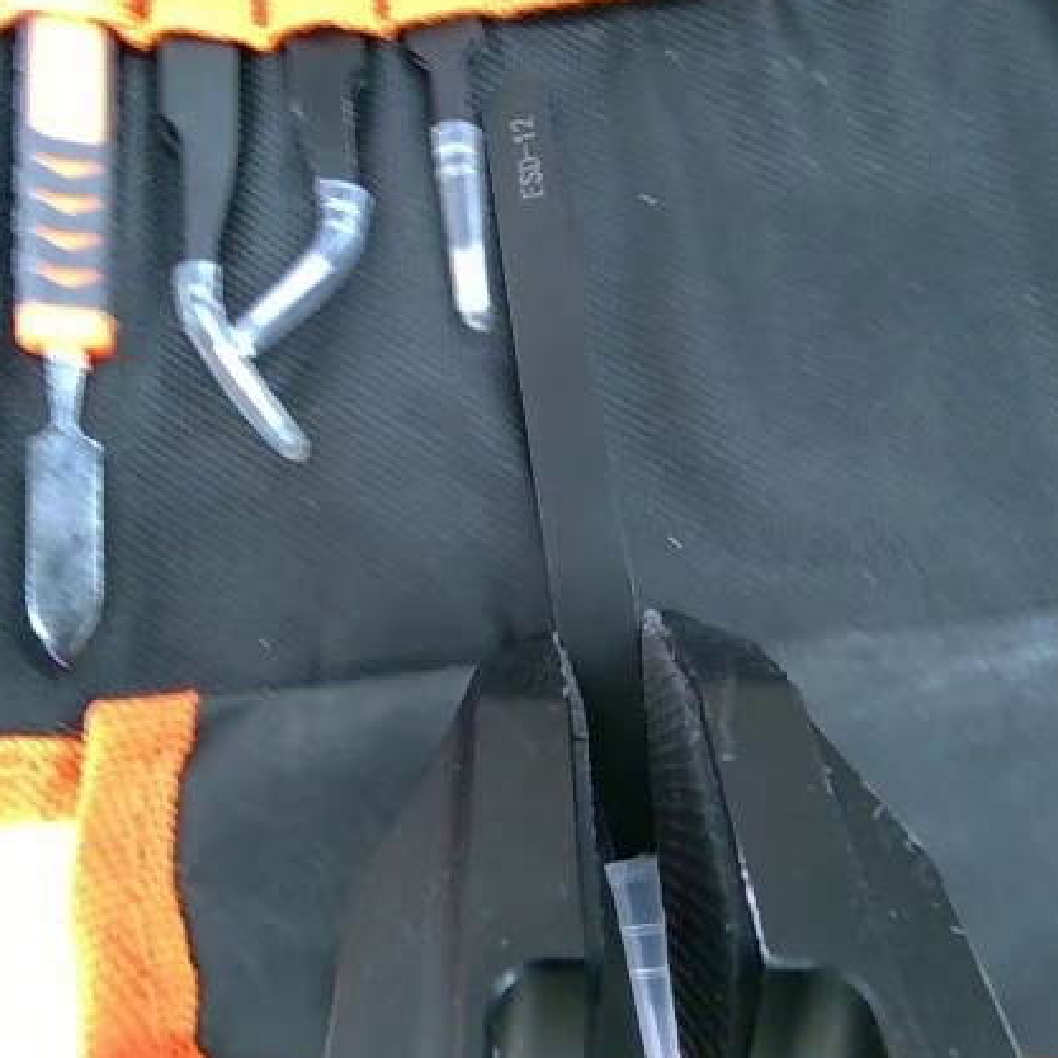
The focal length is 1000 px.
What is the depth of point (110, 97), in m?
0.120
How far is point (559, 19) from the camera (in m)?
0.128
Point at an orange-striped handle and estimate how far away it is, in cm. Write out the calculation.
Location: (62, 112)
Endpoints: (16, 186), (110, 186)
Apparent size = 110 - 16 = 94 px
True size ≈ 1.0 cm
Depth = focal length * true size / apparent size = 1000 * 1.0 / 94 = 10.6 cm
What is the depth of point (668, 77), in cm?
12.6
